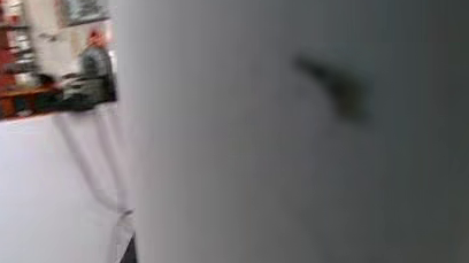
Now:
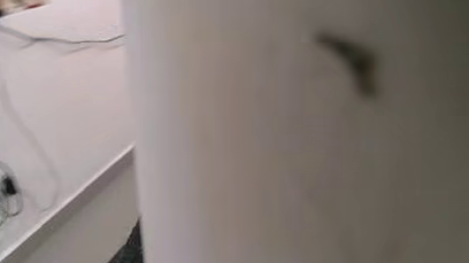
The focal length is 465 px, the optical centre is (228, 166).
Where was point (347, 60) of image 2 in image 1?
moved
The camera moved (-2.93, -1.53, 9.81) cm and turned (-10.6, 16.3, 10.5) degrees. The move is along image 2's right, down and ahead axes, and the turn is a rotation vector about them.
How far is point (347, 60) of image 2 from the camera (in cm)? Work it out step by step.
Match in image 1: it moved, so can't triangulate
Depth ≈ 4.3 cm
